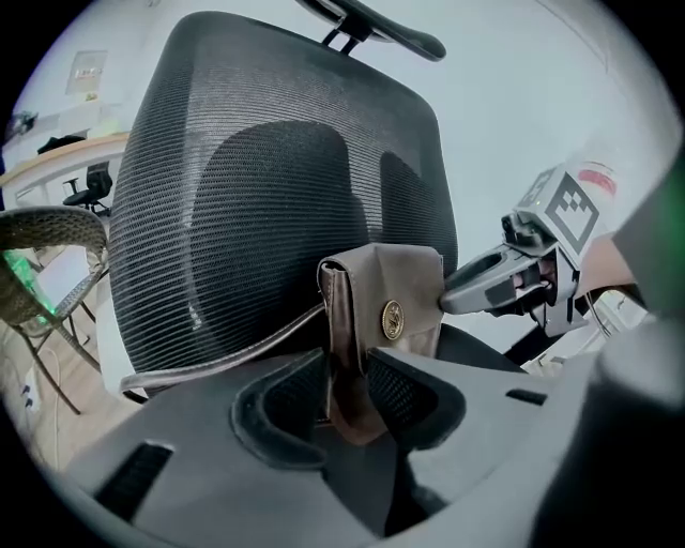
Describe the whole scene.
A gripper's two dark jaws are at a small brown bag with a round gold-coloured button, in front of a black mesh office chair. On the right, another gripper with a black-and-white square marker on it reaches toward the bag. A woven chair, a desk and another office chair can be seen on the left, against pale walls.
Checking: how far is the surface at (379, 363) from my camera right now in cm? Just the number.
8.1
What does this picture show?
It shows a close view of grippers handling a small brown bag in front of a black mesh office chair.
Say the depth of the small brown bag at (385, 290). I need it in cm. Just the number.
12.1
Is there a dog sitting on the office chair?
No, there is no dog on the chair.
Which sits in front relative to the camera, the surface at (376, 319) or the surface at (374, 140)?
surface at (376, 319)
Not the pixel distance, the real one: how far is the surface at (334, 304) from the small brown bag at (385, 290) in cm? Just the number.
4.5
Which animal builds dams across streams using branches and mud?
Beavers build dams from branches and mud.
